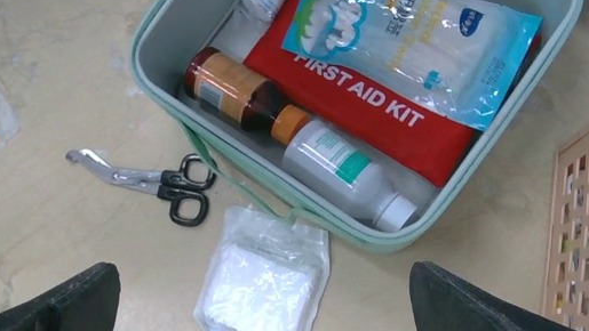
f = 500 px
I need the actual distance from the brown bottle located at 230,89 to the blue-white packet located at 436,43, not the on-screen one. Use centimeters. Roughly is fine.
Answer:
The distance is about 16 cm.
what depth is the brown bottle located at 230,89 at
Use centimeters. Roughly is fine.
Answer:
Somewhere near 38 cm.
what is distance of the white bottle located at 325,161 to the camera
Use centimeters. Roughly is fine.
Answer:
Maybe 35 cm.
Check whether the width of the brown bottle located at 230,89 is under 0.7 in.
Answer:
No
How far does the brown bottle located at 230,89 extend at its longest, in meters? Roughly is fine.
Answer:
0.10 m.
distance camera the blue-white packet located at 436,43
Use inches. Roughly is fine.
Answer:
Approximately 14 in.
